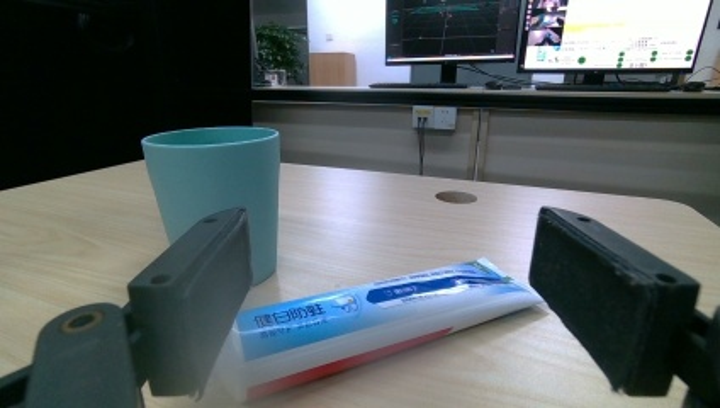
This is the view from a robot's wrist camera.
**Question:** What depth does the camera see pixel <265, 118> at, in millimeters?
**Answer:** Roughly 1745mm.

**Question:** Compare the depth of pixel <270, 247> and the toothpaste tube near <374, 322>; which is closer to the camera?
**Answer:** I'd say the toothpaste tube near <374, 322>.

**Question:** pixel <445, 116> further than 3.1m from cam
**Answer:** no

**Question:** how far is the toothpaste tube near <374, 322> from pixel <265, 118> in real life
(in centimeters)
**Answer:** ~169.5cm

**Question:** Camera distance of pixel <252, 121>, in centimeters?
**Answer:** Depth: 168.7cm.

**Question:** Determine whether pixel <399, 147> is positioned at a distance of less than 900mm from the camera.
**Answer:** no

